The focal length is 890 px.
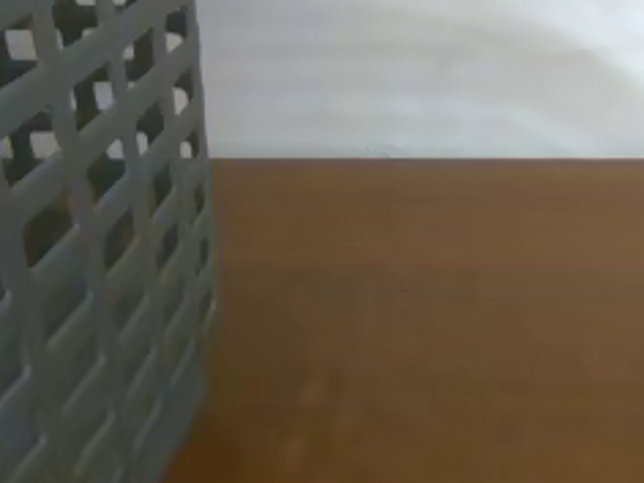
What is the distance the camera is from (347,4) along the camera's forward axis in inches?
23.95

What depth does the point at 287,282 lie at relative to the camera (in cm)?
50.2

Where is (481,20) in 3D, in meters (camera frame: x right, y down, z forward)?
(0.107, -0.147, 0.589)

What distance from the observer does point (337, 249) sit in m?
0.528

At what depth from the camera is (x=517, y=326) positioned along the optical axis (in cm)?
43.5

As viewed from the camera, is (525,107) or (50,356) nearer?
(50,356)

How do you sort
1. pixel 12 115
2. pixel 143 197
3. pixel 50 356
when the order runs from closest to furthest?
pixel 12 115
pixel 50 356
pixel 143 197

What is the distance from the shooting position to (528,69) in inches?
23.45

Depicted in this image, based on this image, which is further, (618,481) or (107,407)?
(618,481)

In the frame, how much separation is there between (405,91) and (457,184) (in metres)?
0.080

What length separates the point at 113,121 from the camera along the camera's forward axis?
288 mm

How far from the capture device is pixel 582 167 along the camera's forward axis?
1.952ft

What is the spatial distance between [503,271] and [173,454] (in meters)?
0.203

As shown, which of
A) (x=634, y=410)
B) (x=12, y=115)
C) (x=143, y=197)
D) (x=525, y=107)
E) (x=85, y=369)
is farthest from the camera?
(x=525, y=107)

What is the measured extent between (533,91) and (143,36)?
0.356m

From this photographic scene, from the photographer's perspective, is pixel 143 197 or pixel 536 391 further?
pixel 536 391

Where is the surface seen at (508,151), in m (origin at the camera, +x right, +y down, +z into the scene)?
(0.134, -0.065, 0.626)

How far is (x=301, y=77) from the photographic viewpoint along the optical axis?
641 mm

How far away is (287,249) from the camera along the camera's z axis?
535 millimetres

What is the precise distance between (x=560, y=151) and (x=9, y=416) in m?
0.464

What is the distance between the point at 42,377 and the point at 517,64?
1.405ft

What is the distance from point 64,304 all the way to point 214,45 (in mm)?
410

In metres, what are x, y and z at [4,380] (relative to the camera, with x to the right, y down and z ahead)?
(-0.076, 0.035, 0.236)
